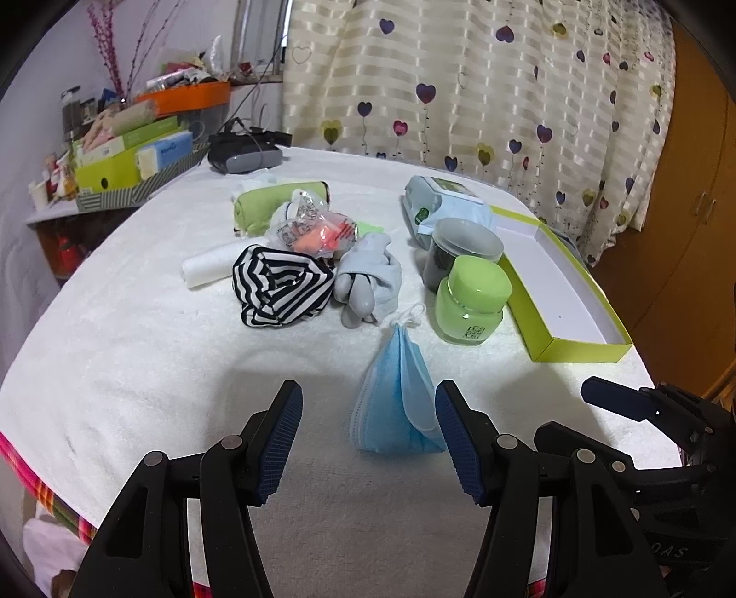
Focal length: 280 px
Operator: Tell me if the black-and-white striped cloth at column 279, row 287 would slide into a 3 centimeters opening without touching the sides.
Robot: no
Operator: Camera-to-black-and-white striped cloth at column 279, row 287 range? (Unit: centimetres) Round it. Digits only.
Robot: 20
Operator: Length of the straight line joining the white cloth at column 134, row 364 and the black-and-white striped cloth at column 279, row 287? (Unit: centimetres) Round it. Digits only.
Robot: 13
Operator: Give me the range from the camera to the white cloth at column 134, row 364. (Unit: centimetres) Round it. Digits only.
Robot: 16
